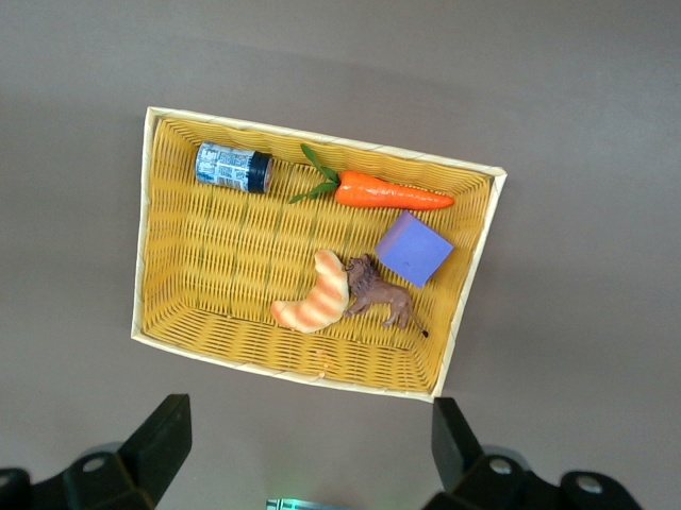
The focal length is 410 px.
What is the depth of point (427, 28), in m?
0.46
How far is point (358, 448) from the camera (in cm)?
60.2
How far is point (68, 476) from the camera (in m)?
0.10
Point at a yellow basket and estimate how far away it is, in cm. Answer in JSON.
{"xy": [145, 251], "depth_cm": 47.7}
